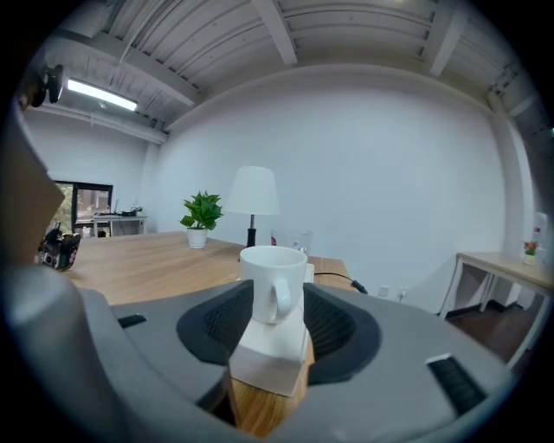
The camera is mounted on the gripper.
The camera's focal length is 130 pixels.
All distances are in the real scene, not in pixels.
Measured point to point, pixel (228, 109) and pixel (217, 129) are 32.6 centimeters apart.
Of the two, pixel (389, 276) and pixel (228, 109), the farther is pixel (228, 109).
Along the camera's viewing axis, pixel (247, 204) is 40.5 centimeters out.
